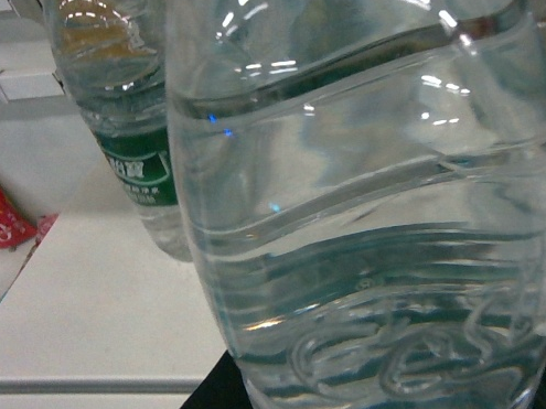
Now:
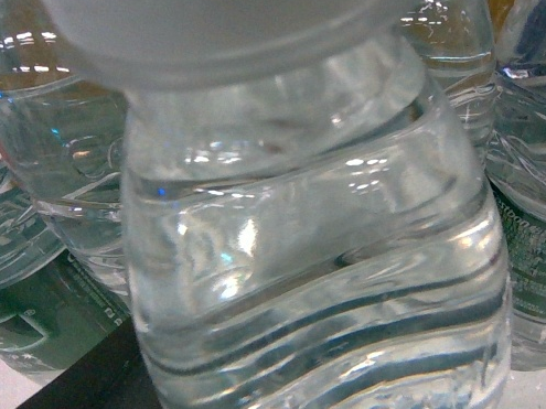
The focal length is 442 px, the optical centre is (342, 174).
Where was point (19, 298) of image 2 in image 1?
[158, 141]
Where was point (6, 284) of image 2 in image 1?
[157, 128]
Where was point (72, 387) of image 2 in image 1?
on the gripper
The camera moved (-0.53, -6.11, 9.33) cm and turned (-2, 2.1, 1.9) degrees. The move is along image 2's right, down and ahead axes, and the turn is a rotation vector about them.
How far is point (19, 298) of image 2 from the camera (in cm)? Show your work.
Match in image 1: (158, 141)
Lens distortion: small
With the camera's turn undone = (158, 141) rotated by (2, -2.1, -1.9) degrees = (137, 131)
Shift in y = 131 - 298 = -167 px
Pixels from centre = 131 - 174 = -43 px
Depth = (focal length * move down - pixels from centre * move ahead) / shift = (442 * (-6.11) - (-43) * 9.33) / (-167) = (-2700.62 - (-401.19)) / (-167) = -2299.43 / (-167) = 13.8 cm
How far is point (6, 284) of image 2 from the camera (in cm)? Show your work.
Match in image 1: (157, 128)
Lens distortion: small
With the camera's turn undone = (157, 128) rotated by (2, -2.1, -1.9) degrees = (135, 118)
Shift in y = 118 - 284 = -166 px
Pixels from centre = 118 - 174 = -56 px
Depth = (focal length * move down - pixels from centre * move ahead) / shift = (442 * (-6.11) - (-56) * 9.33) / (-166) = (-2700.62 - (-522.48)) / (-166) = -2178.14 / (-166) = 13.1 cm
